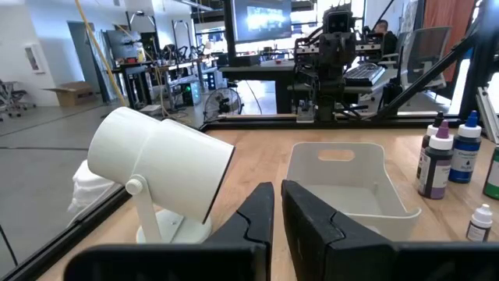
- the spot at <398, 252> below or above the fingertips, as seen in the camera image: below
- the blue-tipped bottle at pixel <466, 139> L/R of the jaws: right
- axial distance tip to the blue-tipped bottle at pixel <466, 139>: 280 mm
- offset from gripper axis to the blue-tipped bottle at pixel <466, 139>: right by 330 mm, then down by 74 mm
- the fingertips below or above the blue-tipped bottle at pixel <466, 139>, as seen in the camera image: below
